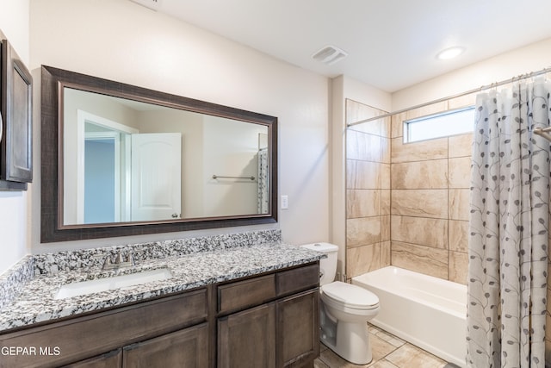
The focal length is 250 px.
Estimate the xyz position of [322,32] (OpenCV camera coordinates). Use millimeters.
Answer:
(344, -1111, 1820)

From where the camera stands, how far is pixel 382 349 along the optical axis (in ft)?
6.74

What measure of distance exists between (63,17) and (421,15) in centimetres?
212

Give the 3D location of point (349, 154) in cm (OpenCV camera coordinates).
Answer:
(75, -30, 251)

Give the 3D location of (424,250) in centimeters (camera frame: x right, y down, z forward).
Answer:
(159, 71, 264)

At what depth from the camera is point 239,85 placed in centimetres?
196

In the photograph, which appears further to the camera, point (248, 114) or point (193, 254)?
point (248, 114)

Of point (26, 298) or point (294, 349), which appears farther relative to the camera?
point (294, 349)

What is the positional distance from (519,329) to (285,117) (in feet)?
6.89

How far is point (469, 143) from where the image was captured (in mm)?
2346

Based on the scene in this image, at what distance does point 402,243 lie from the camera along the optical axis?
283cm

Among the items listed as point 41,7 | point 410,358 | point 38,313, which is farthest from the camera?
point 410,358

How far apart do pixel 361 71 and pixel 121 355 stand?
2.71 meters

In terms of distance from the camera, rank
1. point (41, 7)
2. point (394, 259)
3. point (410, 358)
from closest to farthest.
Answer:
point (41, 7)
point (410, 358)
point (394, 259)

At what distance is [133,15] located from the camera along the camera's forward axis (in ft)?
5.00

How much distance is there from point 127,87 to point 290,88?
1310mm

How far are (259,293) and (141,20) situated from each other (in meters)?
1.82

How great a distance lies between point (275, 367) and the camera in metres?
1.50

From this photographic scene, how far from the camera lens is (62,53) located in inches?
52.3

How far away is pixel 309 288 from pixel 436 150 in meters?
2.00

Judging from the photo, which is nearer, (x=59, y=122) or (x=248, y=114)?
(x=59, y=122)

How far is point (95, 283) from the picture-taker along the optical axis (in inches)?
50.0

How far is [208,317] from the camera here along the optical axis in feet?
4.15
